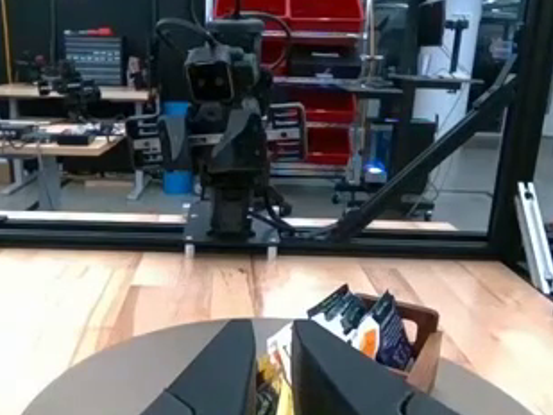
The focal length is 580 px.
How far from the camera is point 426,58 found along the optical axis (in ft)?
14.188

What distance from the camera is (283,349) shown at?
356mm

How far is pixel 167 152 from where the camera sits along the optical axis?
571 mm

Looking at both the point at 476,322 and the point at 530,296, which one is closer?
the point at 476,322

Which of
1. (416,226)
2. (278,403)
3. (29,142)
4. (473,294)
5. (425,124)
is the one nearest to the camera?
(278,403)

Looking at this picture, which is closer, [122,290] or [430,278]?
[122,290]

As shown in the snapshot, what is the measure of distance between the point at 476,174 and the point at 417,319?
139.59 inches

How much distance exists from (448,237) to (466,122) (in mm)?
165

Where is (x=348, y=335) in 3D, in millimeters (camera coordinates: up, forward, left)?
(-89, 402, -49)

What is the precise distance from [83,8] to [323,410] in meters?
4.674

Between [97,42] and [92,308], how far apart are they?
151.96 inches

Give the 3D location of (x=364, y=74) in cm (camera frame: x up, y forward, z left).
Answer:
(93.3, 424.2, -60.6)

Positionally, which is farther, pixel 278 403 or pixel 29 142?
pixel 29 142

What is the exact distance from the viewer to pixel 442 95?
427.2 centimetres

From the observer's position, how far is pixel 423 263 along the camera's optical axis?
773 millimetres

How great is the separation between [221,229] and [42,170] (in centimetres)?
176.4

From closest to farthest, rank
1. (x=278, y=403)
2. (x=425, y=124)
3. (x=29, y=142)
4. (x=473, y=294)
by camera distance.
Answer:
(x=278, y=403) → (x=473, y=294) → (x=29, y=142) → (x=425, y=124)

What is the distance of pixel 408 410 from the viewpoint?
0.228 ft

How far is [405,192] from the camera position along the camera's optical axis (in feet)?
2.553

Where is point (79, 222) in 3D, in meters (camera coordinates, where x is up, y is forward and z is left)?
(-0.022, 0.801, 0.280)

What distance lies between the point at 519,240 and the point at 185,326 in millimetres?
467

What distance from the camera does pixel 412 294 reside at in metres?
0.671

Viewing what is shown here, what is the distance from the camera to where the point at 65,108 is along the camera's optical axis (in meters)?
3.501
